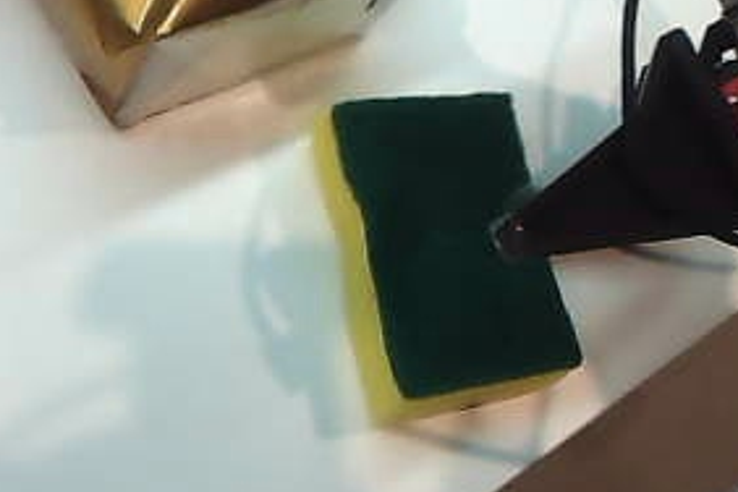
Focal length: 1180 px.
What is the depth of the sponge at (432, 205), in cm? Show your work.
Real size ~ 10.7 cm
Edges: (407, 97), (479, 402)
Size in pixels = sqrt((479 - 407)**2 + (402 - 97)**2) = 313 px
Distance = focal length * real size / size in pixels = 1180 * 10.7 / 313 = 40.3 cm
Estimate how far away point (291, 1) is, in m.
0.369
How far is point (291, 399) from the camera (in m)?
0.382
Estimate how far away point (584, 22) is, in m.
0.489
